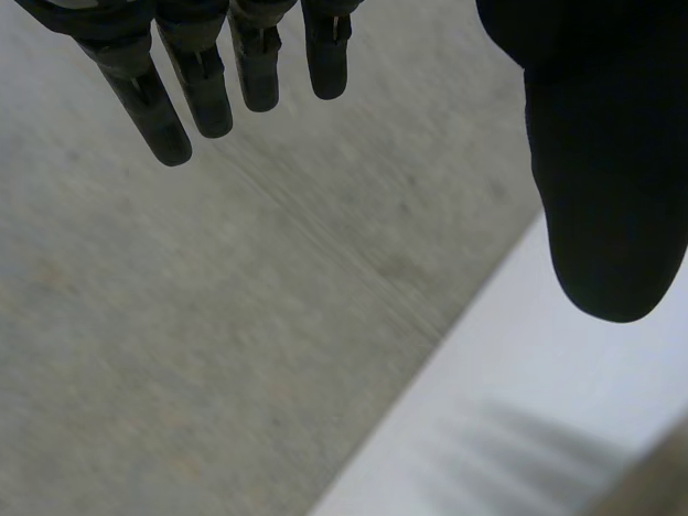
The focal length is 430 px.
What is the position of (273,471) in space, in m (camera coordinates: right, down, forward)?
(-0.093, 0.282, 0.566)

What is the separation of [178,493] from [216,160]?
0.42 meters

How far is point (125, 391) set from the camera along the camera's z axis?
0.52m

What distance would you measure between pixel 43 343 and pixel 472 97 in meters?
0.68

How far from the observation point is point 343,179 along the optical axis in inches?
23.98

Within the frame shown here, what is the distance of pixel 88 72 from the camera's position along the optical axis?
1.701ft

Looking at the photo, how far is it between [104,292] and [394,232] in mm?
386

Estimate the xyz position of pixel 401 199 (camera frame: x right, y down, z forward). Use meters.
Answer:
(0.084, -0.086, 0.634)

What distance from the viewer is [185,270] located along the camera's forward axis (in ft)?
1.78

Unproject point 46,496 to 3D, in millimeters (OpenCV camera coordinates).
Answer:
(-343, 276, 491)

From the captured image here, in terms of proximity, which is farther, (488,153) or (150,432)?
(488,153)

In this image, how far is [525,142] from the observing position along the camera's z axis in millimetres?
698

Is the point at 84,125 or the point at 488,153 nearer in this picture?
the point at 84,125

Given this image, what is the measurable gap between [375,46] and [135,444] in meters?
0.62

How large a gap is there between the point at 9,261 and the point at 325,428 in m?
0.44

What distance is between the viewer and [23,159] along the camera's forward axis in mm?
496

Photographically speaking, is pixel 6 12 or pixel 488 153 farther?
pixel 488 153

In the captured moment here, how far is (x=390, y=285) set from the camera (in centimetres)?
62.3

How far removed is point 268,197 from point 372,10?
1.048ft

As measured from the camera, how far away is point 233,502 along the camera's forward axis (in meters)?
0.55

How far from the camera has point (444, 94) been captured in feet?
2.17
